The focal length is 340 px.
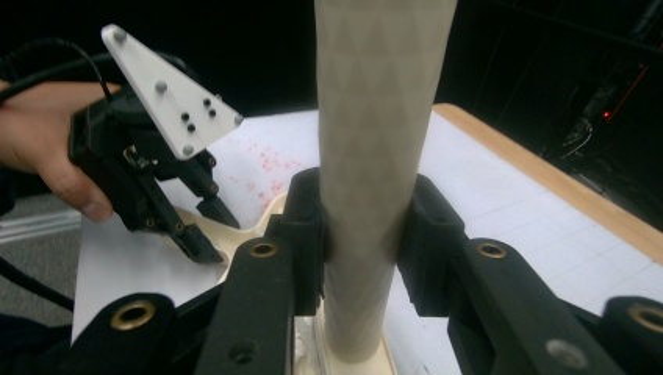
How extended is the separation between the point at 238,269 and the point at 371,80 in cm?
4.3

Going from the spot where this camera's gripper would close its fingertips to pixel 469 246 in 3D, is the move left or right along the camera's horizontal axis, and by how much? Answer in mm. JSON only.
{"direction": "right", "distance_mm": 21}

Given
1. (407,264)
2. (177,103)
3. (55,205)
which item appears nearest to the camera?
(407,264)

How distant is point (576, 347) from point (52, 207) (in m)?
1.56

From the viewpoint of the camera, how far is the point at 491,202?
390 millimetres

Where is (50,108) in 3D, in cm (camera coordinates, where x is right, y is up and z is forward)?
(-18.0, 5.1, 21.7)

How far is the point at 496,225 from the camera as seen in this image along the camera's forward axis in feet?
1.17

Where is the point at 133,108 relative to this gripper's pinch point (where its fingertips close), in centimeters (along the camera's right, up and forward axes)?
(-11.9, 5.1, 7.7)

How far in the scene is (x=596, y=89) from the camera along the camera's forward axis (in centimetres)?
155.9

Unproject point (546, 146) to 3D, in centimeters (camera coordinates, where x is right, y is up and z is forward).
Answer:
(104.7, 20.0, 164.0)

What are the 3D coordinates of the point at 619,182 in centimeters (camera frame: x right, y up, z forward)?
(140.8, 2.6, 164.2)

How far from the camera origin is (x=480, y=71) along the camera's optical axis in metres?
1.35

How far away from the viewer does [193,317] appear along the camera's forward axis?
0.07 m

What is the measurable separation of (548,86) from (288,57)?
1.03 m

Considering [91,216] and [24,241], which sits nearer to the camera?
[91,216]

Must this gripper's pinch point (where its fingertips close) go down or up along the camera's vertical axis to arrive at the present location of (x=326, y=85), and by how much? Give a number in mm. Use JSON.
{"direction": "up", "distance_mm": 26}

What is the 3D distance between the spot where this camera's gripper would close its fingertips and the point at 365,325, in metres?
0.04

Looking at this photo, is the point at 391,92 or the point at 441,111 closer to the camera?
the point at 391,92

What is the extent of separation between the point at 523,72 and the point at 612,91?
2.100 ft

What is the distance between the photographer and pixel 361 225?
8.3cm

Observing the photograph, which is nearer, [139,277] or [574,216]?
[139,277]

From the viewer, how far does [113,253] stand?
0.28m

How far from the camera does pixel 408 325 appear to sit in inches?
10.07

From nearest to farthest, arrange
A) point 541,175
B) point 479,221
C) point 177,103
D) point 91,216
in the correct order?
1. point 177,103
2. point 91,216
3. point 479,221
4. point 541,175

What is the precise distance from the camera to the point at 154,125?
0.20 meters

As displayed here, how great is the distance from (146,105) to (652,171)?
201.5 cm

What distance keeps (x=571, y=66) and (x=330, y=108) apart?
60.65 inches
